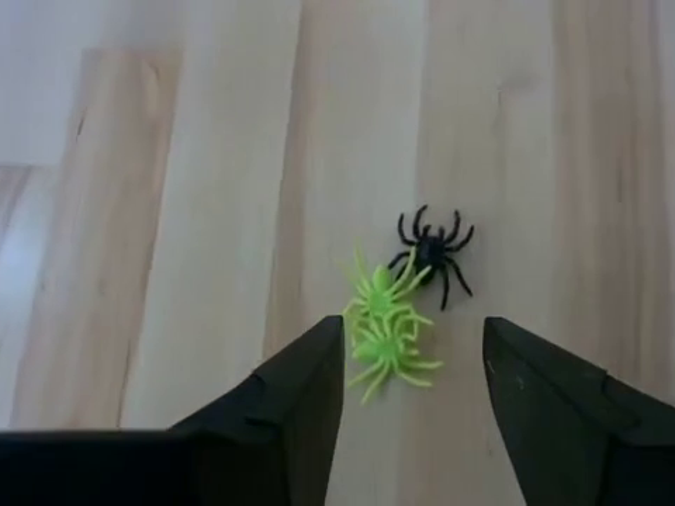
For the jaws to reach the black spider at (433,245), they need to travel 0.008m to the right, 0.010m up and 0.039m forward.
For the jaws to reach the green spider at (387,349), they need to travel 0.006m to the left, 0.019m down and 0.026m forward.
